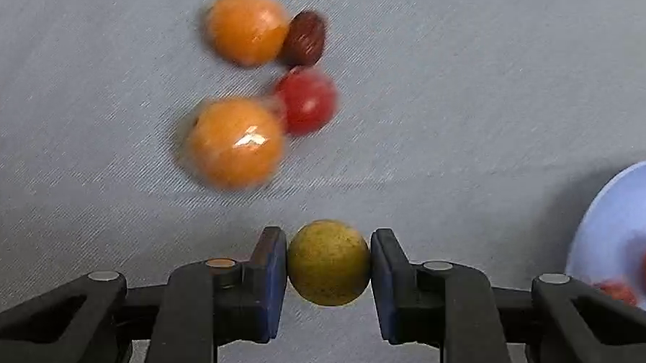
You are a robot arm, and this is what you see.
In a depth map from this camera where larger values mean farther, would the small yellow-green round fruit located at (329, 256) have a larger value than the red fruit located at (309, 96)? Answer: no
Applying a synthetic depth-of-field filter focused right near the lens, which would lose more detail, the small yellow-green round fruit located at (329, 256) or the red fruit located at (309, 96)? Answer: the red fruit
